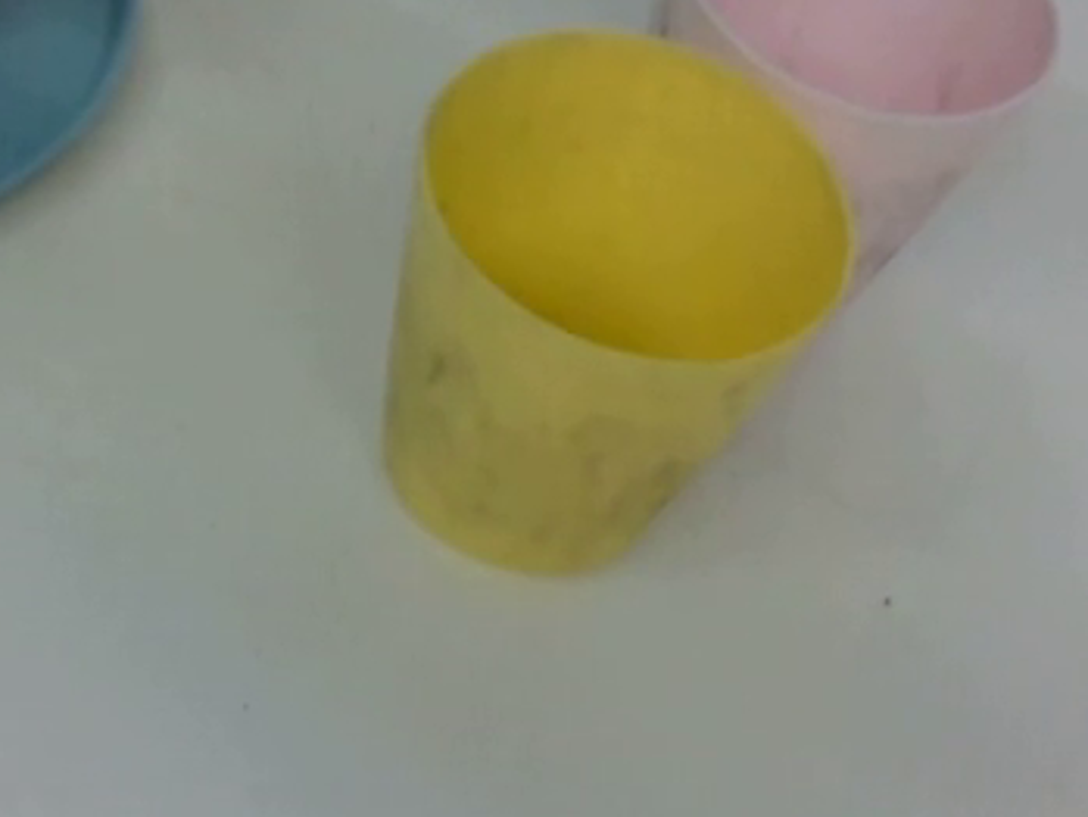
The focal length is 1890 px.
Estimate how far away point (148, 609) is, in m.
0.349
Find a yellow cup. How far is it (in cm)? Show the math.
Pixel: (631, 229)
Opposite edges: (580, 569), (661, 42)
Size in pixels = √((661 − 580)² + (569 − 42)²) = 533 px
Real size ≈ 9.8 cm
Distance from the camera = focal length × real size ÷ size in pixels = 1890 × 9.8 ÷ 533 = 34.8 cm
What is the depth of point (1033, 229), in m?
0.458
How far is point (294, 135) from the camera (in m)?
0.425
